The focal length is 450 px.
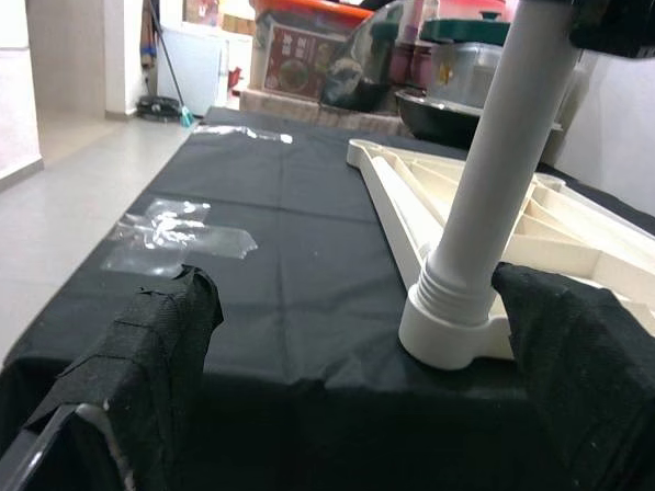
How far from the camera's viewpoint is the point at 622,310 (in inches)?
2.94

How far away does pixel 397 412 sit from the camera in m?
0.281

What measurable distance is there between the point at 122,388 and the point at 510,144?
215mm

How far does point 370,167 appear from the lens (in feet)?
2.106

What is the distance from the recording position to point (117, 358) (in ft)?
0.218

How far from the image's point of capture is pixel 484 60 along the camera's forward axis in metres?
1.031

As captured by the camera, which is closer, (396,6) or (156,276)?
(156,276)

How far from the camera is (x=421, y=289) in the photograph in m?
0.295

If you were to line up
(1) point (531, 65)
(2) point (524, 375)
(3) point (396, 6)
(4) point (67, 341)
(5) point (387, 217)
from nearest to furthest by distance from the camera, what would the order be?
(2) point (524, 375)
(1) point (531, 65)
(4) point (67, 341)
(5) point (387, 217)
(3) point (396, 6)

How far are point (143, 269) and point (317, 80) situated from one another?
118.5 cm

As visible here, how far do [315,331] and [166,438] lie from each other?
0.249 meters

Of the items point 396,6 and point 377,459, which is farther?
point 396,6

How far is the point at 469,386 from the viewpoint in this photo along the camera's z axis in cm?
29.4

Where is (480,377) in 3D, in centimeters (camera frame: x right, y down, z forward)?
(10.4, 9.0, 30.4)

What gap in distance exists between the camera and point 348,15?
4.416 ft

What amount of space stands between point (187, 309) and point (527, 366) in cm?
6.8

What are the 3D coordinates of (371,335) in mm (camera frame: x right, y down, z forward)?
(32, 66, 328)

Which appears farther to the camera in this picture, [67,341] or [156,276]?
[156,276]

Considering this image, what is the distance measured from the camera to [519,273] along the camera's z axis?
0.097m

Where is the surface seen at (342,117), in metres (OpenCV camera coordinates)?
(0.049, -0.408, 1.411)

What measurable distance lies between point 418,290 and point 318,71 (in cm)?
123.5

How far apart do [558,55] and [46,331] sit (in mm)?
325

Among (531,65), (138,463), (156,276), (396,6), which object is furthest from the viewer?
(396,6)
